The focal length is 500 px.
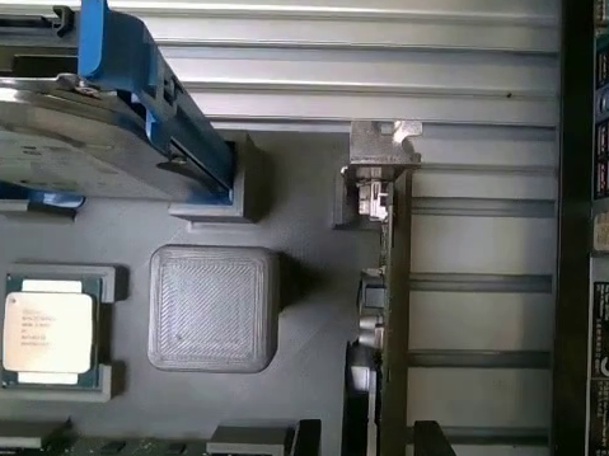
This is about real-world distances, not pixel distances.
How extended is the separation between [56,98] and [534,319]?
0.756ft

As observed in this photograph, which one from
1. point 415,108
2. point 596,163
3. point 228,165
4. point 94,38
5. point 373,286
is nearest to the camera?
point 94,38

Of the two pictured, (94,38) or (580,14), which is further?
(580,14)

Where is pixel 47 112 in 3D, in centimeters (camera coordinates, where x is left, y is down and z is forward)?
(5.7, -2.6, 11.5)

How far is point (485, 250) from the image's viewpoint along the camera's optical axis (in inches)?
9.89

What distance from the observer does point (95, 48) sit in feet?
0.31

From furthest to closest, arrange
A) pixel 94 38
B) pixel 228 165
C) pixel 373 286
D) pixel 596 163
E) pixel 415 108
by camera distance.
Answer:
pixel 415 108, pixel 596 163, pixel 228 165, pixel 373 286, pixel 94 38

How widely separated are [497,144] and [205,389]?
193 millimetres

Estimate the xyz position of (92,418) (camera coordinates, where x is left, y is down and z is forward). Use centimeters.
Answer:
(10.5, 9.4, 24.8)

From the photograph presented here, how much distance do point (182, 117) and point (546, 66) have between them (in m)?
0.20

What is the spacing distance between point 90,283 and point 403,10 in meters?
0.21

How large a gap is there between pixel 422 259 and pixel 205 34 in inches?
6.43

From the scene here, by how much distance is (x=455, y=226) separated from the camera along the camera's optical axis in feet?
0.83

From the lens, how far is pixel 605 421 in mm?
225

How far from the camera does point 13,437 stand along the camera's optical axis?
227 mm

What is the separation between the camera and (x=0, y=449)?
227mm

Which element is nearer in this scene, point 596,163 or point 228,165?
point 228,165

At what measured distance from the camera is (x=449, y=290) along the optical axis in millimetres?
251

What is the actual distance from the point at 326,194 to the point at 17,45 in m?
0.16

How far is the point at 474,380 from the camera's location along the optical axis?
9.70 inches

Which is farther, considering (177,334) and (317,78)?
(317,78)

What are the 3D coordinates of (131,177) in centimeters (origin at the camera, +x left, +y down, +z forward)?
(6.3, -1.9, 18.8)

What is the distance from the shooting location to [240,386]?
0.811 feet
